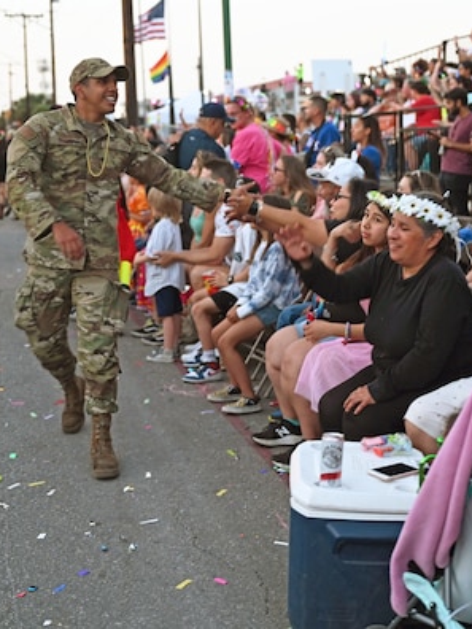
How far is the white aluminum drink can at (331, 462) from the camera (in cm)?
352.7
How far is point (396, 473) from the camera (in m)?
3.652
